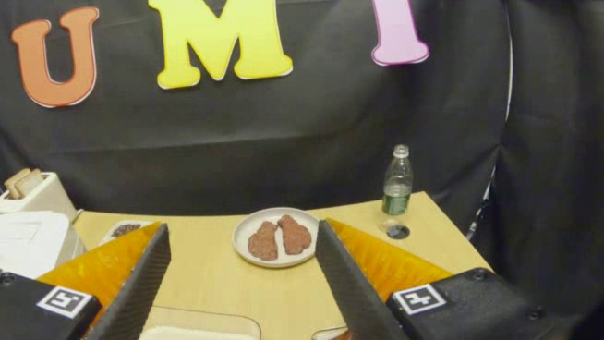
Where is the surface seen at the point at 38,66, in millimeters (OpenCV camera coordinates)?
(-712, -285, 524)

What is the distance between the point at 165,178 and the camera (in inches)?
30.18

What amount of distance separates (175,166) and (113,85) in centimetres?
30.5

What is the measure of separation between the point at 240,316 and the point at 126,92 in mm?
658

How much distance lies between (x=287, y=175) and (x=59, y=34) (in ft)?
2.567

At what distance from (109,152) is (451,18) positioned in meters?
1.108

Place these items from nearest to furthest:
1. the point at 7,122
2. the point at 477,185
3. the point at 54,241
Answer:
the point at 54,241 < the point at 7,122 < the point at 477,185

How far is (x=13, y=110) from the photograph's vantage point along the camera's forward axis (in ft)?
1.805

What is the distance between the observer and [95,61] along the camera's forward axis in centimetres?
58.7

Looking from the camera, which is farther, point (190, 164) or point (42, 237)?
point (190, 164)

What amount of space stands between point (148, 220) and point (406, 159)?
0.630m

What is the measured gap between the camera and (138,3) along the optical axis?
555mm

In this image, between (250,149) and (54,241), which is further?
(250,149)

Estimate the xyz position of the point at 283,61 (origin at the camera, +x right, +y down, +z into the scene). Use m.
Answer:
(-0.041, -0.308, 0.705)

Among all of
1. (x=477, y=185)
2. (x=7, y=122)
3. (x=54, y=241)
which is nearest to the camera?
(x=54, y=241)

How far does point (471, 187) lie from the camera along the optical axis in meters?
0.982

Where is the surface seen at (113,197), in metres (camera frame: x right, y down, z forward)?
(-0.550, 0.119, 0.762)

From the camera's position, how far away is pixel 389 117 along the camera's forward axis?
808 mm

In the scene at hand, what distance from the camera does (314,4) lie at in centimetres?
65.7

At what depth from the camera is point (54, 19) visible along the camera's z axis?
19.14 inches

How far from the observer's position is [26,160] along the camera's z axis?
2.087ft

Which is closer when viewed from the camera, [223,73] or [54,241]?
[54,241]

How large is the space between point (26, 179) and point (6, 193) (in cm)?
9.0
